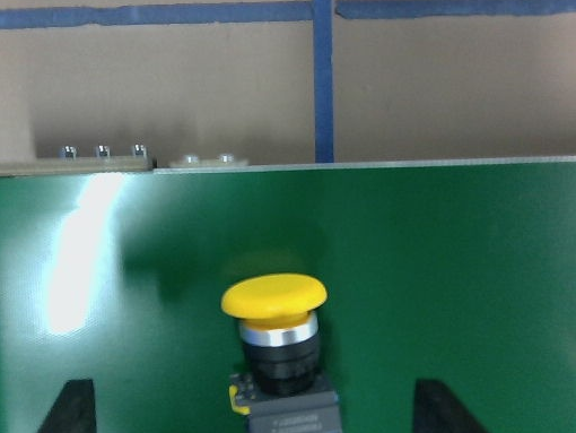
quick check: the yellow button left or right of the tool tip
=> right
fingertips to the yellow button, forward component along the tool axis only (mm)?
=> 49
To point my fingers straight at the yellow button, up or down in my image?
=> up
